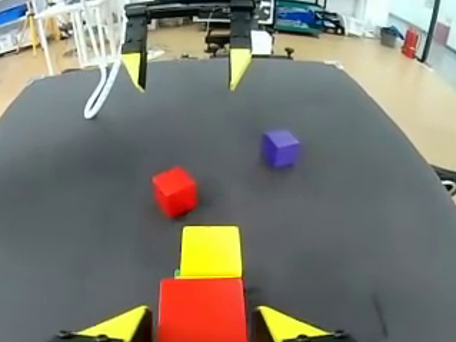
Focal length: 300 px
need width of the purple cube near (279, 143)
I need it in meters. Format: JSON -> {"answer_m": 0.040}
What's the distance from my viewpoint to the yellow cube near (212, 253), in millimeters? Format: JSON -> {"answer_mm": 151}
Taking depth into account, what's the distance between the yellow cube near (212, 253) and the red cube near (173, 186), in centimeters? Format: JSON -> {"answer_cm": 13.1}
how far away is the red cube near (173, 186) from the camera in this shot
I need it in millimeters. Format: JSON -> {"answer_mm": 270}
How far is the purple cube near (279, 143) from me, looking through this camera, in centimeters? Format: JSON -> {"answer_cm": 31.7}
